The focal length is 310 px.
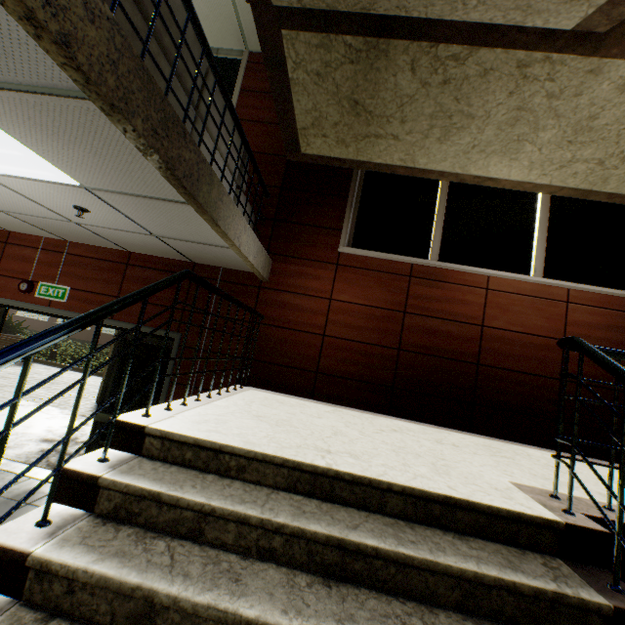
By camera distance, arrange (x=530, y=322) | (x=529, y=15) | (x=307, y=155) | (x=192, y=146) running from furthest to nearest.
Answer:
1. (x=307, y=155)
2. (x=530, y=322)
3. (x=529, y=15)
4. (x=192, y=146)

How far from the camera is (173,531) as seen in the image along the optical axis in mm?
1438

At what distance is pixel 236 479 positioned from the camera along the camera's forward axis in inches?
68.1

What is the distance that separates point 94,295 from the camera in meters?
4.53

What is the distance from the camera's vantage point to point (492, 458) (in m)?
2.69

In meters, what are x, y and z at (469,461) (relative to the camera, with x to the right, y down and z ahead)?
(1.22, 1.16, 2.42)

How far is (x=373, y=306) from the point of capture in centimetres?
421

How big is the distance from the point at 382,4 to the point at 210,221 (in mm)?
2037

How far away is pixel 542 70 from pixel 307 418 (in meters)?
3.64

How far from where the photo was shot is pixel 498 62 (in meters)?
2.67

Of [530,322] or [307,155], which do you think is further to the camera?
[307,155]

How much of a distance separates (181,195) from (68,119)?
0.65 metres

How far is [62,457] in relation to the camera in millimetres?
1368

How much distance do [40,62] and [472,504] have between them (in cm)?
281

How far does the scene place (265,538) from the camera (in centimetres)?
141

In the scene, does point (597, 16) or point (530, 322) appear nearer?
point (597, 16)

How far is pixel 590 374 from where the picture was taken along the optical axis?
388 cm

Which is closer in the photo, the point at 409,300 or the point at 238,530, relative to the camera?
the point at 238,530

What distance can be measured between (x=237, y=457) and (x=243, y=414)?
787 millimetres

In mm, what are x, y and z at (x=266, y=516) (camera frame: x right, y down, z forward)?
(-210, 920, 1412)

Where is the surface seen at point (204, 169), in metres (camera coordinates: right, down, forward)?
(-0.75, -0.99, 2.16)

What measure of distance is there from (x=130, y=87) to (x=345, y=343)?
132 inches

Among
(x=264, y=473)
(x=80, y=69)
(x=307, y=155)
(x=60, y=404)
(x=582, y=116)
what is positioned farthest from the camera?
(x=60, y=404)
